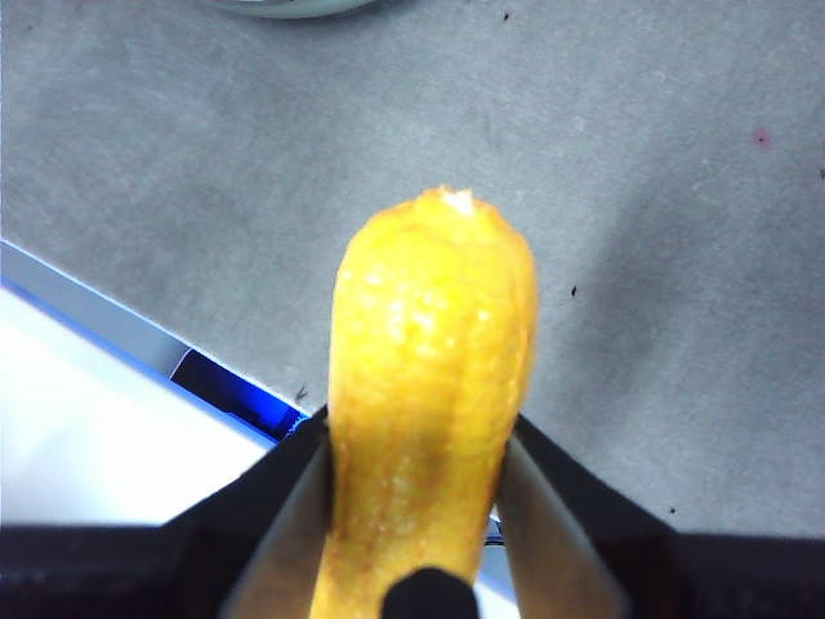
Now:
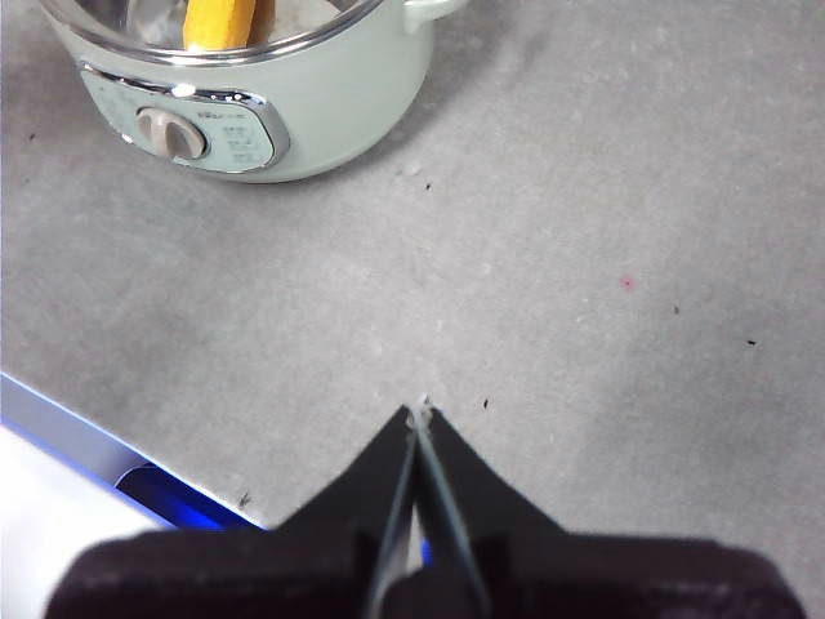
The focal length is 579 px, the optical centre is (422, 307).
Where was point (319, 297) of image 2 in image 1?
[373, 164]
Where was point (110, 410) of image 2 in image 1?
[148, 296]
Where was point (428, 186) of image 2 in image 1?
[507, 16]
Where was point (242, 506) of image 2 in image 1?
[299, 400]
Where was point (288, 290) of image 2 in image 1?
[337, 156]
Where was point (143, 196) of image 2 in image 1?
[162, 42]
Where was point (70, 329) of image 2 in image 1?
[96, 204]
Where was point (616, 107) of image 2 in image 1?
out of view
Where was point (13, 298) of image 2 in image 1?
[31, 170]
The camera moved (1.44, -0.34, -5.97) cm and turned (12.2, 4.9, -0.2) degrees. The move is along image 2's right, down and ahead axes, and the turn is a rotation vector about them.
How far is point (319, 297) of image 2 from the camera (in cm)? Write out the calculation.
In image 1: (373, 164)
Lens distortion: small
Corrected for the turn = (373, 164) rotated by (-12.2, -4.9, 0.2) degrees = (325, 289)
Parallax in y = 289 − 297 = -8 px, too small to triangulate
Estimated depth ≈ 40.5 cm
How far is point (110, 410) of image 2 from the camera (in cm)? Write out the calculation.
In image 1: (148, 296)
Lens distortion: small
Corrected for the turn = (148, 296) rotated by (-12.2, -4.9, 0.2) degrees = (78, 422)
Parallax in x = 78 − 110 = -32 px
Pixels from centre = 78 − 422 = -344 px
Depth = (focal length × move right − pixels from centre × move ahead) / parallax = (579 × 1.44 − (-344) × (-5.97)) / (-32) = (833.76 − 2053.68) / (-32) = -1219.92 / (-32) = 38.1 cm
